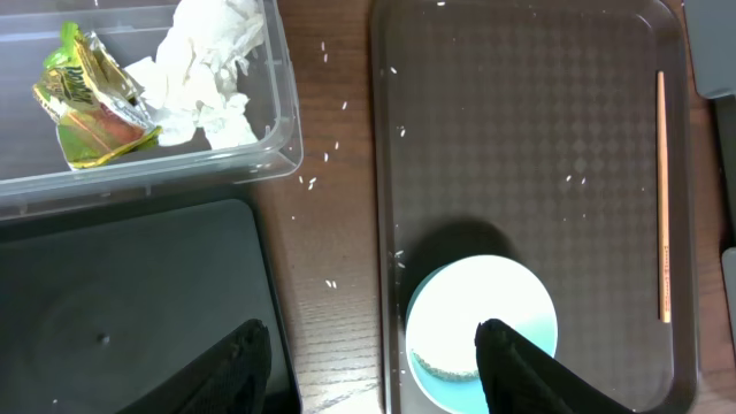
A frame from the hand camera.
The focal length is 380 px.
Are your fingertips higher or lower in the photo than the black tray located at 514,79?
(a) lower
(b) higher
a
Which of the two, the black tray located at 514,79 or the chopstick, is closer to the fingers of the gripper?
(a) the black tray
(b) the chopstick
a
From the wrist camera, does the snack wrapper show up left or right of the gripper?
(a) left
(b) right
a
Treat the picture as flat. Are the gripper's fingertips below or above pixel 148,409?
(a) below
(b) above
b
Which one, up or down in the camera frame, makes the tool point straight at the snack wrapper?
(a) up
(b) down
a
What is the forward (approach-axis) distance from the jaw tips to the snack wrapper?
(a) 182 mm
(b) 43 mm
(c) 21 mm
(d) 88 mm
a
